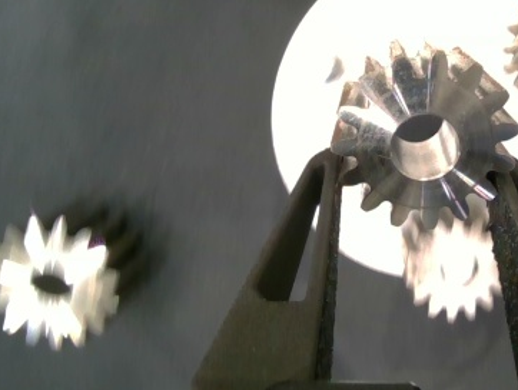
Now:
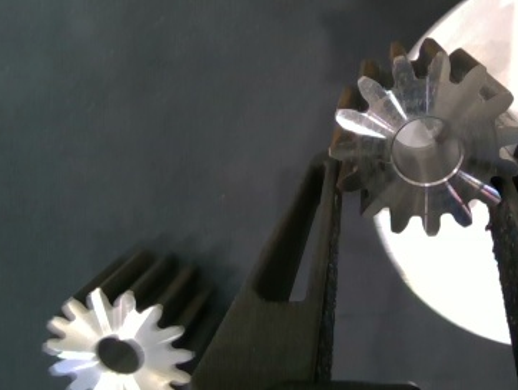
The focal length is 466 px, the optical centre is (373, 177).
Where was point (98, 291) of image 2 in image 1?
[35, 219]
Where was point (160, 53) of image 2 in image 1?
[94, 25]
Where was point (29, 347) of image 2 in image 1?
out of view
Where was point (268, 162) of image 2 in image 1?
[187, 117]
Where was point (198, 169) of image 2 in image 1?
[127, 125]
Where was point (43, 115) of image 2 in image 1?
out of view
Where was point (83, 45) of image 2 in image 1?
[26, 18]
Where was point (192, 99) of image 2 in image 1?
[121, 64]
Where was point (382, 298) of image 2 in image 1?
hidden
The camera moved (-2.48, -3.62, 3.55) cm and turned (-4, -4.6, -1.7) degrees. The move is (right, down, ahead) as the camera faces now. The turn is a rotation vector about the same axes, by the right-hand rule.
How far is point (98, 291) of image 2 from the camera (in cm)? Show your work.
Match in image 1: (35, 219)
Lens distortion: small
Corrected for the turn = (35, 219) rotated by (4, 4.6, 1.7) degrees = (89, 176)
Parallax in y = 176 - 291 = -115 px
Pixels from centre = 176 - 177 = -1 px
Depth = (focal length * move down - pixels from centre * move ahead) / parallax = (466 * (-3.62) - (-1) * 3.55) / (-115) = (-1686.92 - (-3.55)) / (-115) = -1683.37 / (-115) = 14.6 cm
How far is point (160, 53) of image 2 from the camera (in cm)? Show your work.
Match in image 1: (94, 25)
Lens distortion: small
Corrected for the turn = (94, 25) rotated by (4, 4.6, 1.7) degrees = (141, -12)
Parallax in y = -12 - 53 = -65 px
Pixels from centre = -12 - 177 = -189 px
Depth = (focal length * move down - pixels from centre * move ahead) / parallax = (466 * (-3.62) - (-189) * 3.55) / (-65) = (-1686.92 - (-670.95)) / (-65) = -1015.97 / (-65) = 15.6 cm
